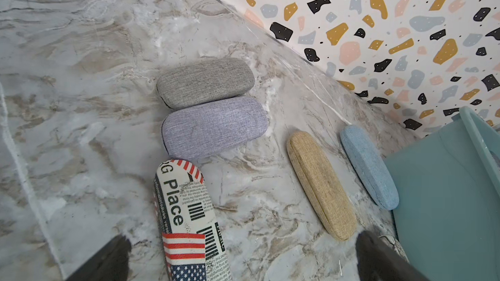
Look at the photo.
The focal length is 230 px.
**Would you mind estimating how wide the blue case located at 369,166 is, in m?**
0.055 metres

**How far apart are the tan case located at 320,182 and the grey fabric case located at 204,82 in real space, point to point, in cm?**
21.6 centimetres

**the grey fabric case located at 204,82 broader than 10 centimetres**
no

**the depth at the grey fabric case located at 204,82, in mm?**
312 millimetres

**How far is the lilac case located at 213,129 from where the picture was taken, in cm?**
29.2 centimetres

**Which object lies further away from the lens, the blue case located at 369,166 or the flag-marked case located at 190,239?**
the blue case

